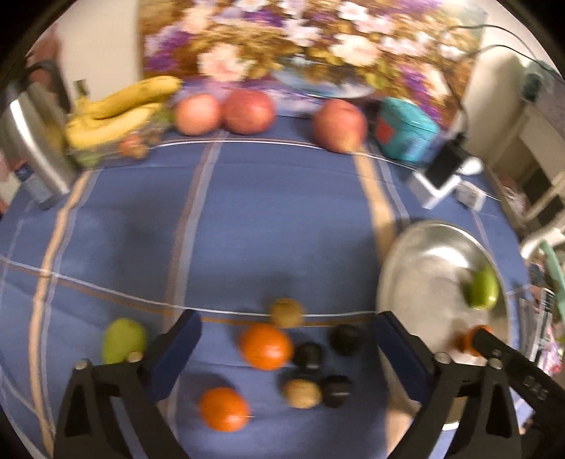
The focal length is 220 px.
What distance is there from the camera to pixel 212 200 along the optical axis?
22.2cm

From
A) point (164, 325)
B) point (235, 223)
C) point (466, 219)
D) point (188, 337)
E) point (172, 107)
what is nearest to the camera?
point (188, 337)

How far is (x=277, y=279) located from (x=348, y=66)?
1.097 feet

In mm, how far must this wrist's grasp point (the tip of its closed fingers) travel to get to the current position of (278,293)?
57

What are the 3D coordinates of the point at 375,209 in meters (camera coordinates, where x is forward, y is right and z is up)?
(0.235, 0.104, 0.045)

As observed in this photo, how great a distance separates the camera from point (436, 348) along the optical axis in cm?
17.5

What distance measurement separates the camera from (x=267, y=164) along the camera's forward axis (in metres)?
0.25

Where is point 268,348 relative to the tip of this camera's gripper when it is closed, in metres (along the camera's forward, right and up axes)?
(0.009, -0.012, -0.035)

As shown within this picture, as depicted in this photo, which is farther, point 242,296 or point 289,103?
point 289,103

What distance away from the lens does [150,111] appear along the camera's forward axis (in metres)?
0.21

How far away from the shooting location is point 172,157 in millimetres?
249

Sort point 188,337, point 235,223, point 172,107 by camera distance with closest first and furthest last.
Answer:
point 188,337
point 235,223
point 172,107

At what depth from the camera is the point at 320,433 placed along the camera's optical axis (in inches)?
5.22

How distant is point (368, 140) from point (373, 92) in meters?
0.09

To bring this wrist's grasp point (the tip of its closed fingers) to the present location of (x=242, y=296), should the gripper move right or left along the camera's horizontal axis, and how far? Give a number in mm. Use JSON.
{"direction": "left", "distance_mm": 38}

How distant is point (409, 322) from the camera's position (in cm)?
18.6

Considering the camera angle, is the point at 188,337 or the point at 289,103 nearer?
the point at 188,337

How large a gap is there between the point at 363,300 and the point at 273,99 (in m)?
0.32

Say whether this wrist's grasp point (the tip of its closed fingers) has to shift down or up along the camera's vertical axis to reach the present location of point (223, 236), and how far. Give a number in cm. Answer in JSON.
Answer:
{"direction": "up", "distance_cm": 4.6}

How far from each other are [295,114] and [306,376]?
369 mm

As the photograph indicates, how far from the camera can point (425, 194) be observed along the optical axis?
0.827 feet

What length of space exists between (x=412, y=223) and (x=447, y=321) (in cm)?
12.7

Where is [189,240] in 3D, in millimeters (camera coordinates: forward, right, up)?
(199, -95, 8)

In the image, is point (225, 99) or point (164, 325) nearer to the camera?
point (164, 325)

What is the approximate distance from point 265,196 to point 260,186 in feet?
0.05

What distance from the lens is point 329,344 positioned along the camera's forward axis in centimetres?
17.1

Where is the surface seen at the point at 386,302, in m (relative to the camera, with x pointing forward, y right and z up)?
(0.161, 0.082, -0.045)
